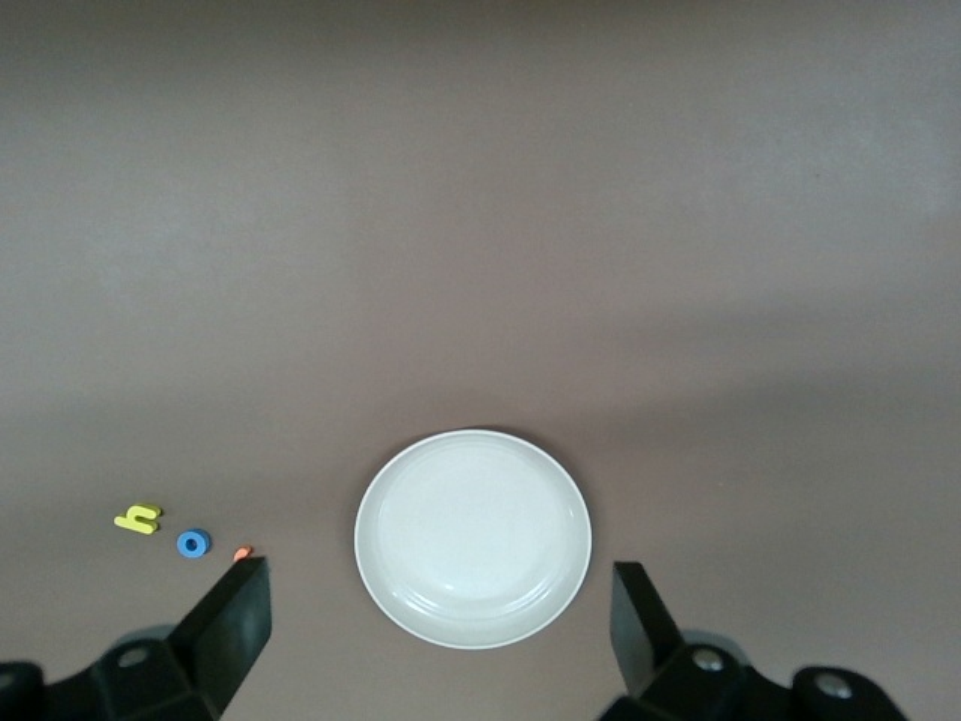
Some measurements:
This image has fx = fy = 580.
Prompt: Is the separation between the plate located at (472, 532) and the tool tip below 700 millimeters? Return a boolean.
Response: True

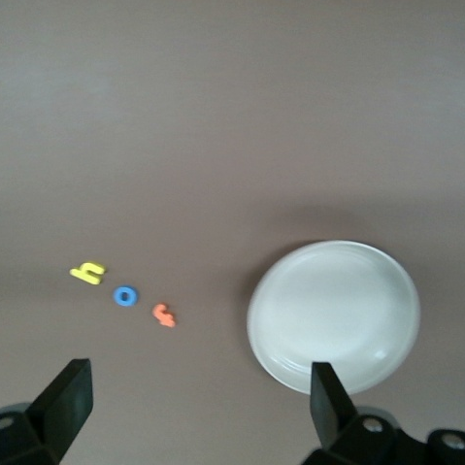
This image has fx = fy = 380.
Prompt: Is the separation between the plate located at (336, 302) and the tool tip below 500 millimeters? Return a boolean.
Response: True

